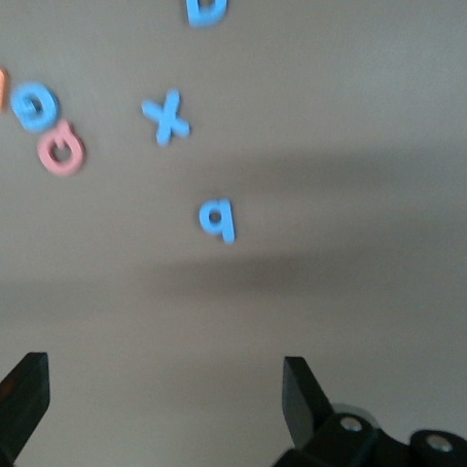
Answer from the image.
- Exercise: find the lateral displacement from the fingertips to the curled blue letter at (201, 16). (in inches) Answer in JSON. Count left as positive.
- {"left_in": -0.7}
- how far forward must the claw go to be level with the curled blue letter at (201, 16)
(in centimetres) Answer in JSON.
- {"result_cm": 13.0}
